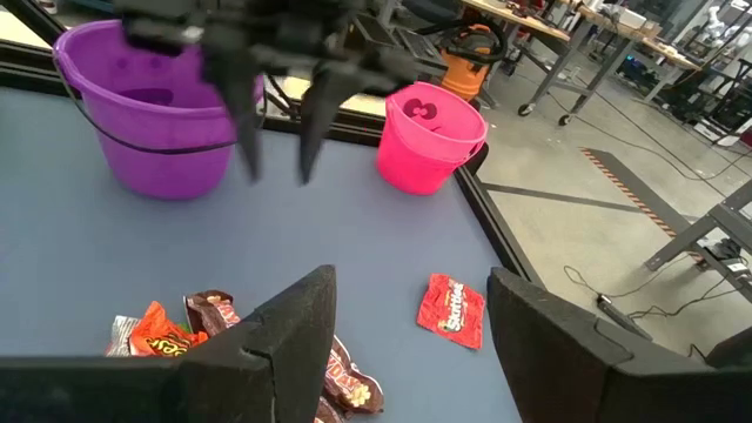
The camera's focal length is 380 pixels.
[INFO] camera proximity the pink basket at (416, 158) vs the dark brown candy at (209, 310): dark brown candy
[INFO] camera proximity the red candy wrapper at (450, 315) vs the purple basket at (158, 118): purple basket
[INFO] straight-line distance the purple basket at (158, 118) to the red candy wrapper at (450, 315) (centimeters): 33.9
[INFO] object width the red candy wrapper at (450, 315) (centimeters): 7.3
